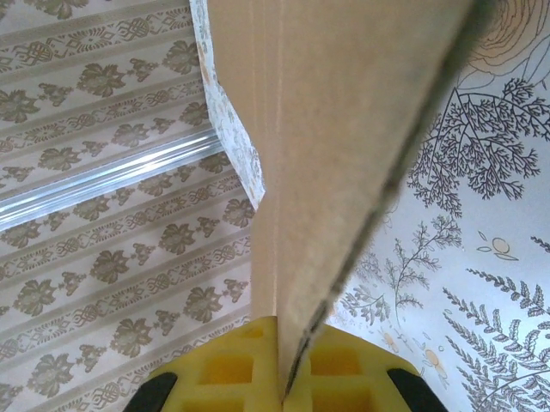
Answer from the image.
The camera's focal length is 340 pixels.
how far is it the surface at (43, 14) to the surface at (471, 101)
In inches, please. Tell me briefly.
A string stretched from the surface at (43, 14) to the surface at (471, 101) would measure 20.0 inches.

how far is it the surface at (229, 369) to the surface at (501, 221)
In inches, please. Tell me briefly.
A string stretched from the surface at (229, 369) to the surface at (501, 221) would measure 4.8 inches.

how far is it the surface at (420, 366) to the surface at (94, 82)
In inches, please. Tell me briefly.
A string stretched from the surface at (420, 366) to the surface at (94, 82) would measure 22.8 inches.

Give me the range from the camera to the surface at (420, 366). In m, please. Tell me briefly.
Relative to the camera, the surface at (420, 366) sits at a depth of 0.249 meters.

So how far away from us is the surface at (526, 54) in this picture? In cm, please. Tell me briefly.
The depth of the surface at (526, 54) is 10.3 centimeters.

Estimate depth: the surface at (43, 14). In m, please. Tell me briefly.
The surface at (43, 14) lies at roughly 0.415 meters from the camera.

